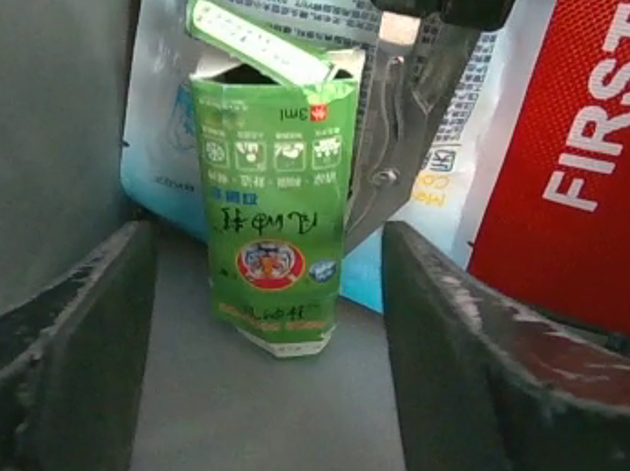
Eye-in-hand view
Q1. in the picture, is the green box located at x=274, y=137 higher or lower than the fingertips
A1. In the picture, the green box located at x=274, y=137 appears higher than the fingertips.

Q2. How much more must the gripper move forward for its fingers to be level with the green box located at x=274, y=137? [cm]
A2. Still 0.8 centimetres.

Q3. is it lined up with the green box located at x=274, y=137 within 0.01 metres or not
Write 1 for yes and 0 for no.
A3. 0

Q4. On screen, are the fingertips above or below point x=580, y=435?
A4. The fingertips appear above point x=580, y=435 in the photo.

